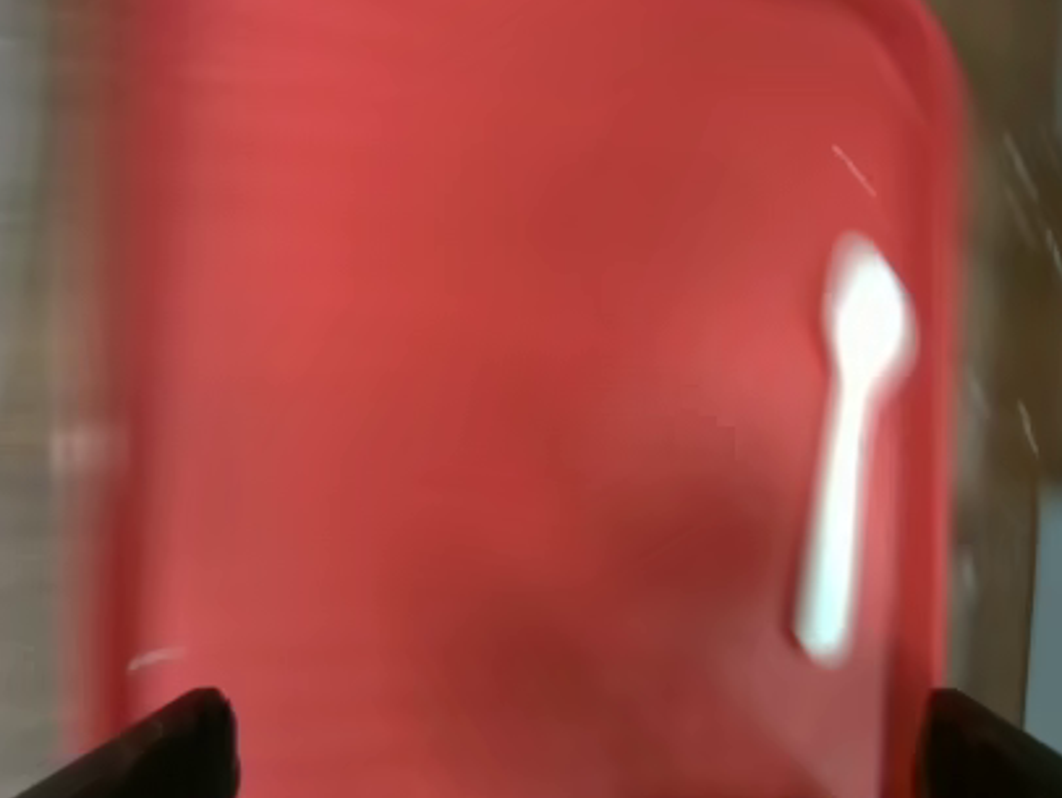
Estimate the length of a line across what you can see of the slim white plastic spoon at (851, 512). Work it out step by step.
Physical span ≈ 16.3 cm
Edge pixels: (836, 666), (878, 253)
Apparent span = √((878 − 836)² + (666 − 253)²) = 415 px
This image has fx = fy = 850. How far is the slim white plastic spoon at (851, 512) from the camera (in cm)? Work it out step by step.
Depth = focal length × physical span ÷ apparent span = 850 × 16.3 ÷ 415 = 33.4 cm
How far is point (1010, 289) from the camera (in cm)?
36.9
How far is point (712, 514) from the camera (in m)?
0.310
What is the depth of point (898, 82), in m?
0.340
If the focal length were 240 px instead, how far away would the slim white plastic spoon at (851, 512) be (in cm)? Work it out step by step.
Depth = focal length × physical span ÷ apparent span = 240 × 16.3 ÷ 415 = 9.4 cm
